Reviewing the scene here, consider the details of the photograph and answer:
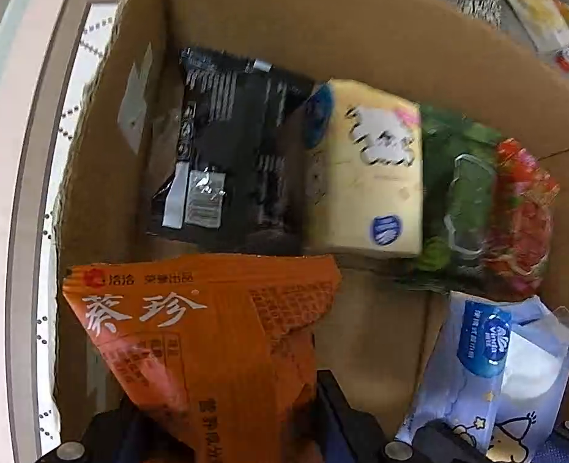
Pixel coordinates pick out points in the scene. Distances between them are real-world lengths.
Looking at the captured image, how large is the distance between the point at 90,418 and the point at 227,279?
0.311ft

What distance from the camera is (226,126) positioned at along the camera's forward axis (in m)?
0.197

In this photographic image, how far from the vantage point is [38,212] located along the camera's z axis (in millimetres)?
195

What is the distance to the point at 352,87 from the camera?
0.193m

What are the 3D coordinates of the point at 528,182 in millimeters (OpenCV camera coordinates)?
(183, -42, 237)

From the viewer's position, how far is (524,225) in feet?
0.767

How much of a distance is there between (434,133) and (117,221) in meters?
0.189

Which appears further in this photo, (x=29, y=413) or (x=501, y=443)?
(x=29, y=413)

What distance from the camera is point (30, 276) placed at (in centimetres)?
19.1

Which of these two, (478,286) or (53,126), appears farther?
(478,286)

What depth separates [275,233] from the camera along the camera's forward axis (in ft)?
0.670

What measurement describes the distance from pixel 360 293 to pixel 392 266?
0.089 feet

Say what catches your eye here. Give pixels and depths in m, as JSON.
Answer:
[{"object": "orange snack bag", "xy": [207, 354], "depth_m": 0.081}, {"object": "blue pack", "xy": [496, 372], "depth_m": 0.105}, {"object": "open cardboard box", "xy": [288, 5], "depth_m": 0.164}]

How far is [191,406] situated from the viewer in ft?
0.256

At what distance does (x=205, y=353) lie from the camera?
0.081 metres

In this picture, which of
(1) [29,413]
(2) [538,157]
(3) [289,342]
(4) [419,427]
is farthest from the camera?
(2) [538,157]

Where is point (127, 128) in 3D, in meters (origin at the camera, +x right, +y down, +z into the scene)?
(-0.068, -0.048, 0.153)

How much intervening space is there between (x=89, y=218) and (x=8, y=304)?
129mm
